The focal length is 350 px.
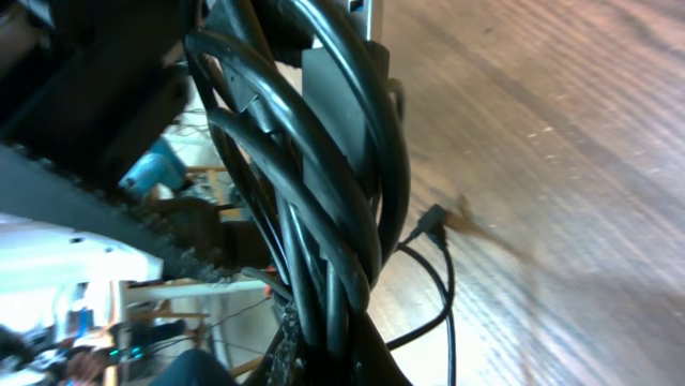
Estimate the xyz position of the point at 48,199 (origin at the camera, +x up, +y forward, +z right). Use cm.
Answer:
(-0.2, 9.0, -7.6)

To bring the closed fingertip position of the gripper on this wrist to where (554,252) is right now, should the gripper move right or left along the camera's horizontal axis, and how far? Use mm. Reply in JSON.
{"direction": "right", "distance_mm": 147}

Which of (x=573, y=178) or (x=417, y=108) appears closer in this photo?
(x=573, y=178)

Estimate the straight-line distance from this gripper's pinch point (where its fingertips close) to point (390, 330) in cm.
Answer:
26.6

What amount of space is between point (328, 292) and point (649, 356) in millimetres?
229

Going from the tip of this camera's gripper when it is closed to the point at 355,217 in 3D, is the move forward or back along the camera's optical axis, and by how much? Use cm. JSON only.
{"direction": "back", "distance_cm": 2.4}

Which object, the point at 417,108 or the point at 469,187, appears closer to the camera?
the point at 469,187

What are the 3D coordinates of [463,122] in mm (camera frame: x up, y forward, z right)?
(58, 294, 105)

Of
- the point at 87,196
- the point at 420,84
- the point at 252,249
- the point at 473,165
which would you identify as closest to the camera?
the point at 87,196

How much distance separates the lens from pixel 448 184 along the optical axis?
301 mm

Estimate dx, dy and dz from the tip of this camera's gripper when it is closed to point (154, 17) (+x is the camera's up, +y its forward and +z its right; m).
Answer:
(0.095, 0.024, -0.064)

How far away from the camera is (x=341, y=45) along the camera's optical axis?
0.221 feet

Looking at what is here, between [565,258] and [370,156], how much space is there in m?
0.218

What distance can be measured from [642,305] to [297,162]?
0.236 metres

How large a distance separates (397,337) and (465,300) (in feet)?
0.274

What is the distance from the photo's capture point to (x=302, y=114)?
66 millimetres

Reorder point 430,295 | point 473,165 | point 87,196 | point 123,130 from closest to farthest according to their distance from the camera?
point 87,196 < point 123,130 < point 473,165 < point 430,295

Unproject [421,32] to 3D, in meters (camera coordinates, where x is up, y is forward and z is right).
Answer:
(0.153, 0.336, 0.079)

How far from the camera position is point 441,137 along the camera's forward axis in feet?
1.016

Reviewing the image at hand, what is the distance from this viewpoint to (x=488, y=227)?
271mm

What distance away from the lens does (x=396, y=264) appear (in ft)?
1.104

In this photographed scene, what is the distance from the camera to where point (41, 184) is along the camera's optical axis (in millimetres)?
89

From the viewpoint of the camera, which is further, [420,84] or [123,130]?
[420,84]

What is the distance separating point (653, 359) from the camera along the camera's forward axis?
0.196 metres

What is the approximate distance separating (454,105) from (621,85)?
116 mm

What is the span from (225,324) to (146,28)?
8.495 feet

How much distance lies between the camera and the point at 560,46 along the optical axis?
242mm
